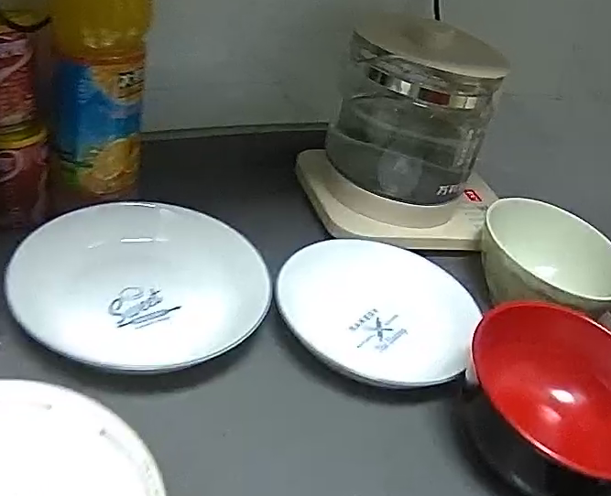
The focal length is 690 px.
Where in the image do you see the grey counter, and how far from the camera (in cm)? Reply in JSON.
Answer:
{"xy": [298, 477], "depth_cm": 43.1}

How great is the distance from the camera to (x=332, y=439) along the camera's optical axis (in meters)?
0.463

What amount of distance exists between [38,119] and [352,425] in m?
0.362

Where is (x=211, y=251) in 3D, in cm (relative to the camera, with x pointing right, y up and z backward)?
(-7.9, -0.2, -56.7)

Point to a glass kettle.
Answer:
(412, 129)

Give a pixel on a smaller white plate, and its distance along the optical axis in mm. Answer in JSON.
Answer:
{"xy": [377, 312], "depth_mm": 576}

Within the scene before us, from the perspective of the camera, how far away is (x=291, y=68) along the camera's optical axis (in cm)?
68.9

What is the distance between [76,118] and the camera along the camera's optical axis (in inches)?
21.11

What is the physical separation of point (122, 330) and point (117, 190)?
0.151 m

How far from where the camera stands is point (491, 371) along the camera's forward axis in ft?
1.616

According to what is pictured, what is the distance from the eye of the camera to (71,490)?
369 millimetres

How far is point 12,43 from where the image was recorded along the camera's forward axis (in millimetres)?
493

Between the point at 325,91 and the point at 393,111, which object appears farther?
the point at 325,91

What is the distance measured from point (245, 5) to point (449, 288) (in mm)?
321

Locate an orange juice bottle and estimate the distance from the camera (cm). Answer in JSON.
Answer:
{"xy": [98, 56], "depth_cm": 50.7}

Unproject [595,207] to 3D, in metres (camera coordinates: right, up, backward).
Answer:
(0.503, 0.088, -1.110)

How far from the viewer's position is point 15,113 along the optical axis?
526 millimetres

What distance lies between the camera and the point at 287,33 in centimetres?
65.7

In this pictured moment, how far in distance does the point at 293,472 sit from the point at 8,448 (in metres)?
0.187

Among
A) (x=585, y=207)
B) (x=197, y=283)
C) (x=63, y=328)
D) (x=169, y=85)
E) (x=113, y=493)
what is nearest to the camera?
(x=113, y=493)
